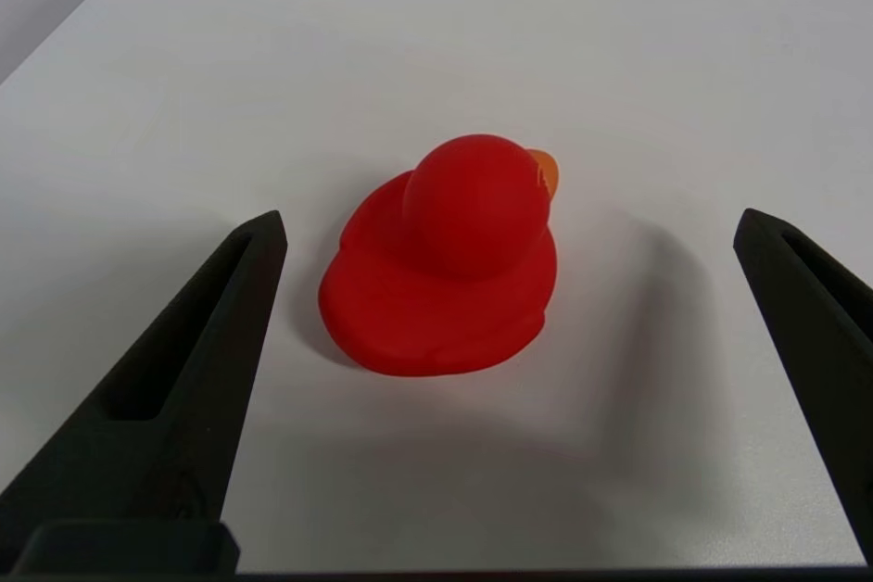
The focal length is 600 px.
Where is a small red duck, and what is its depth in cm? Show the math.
Pixel: (437, 284)
Edges: (436, 375), (439, 147)
Size in pixels = sqrt((439 - 436)**2 + (375 - 147)**2) = 228 px
Actual size ~ 4.4 cm
Depth = focal length * actual size / size in pixels = 600 * 4.4 / 228 = 11.6 cm
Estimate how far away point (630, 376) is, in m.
0.131
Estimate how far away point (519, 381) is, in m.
0.131
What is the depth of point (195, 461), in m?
0.077
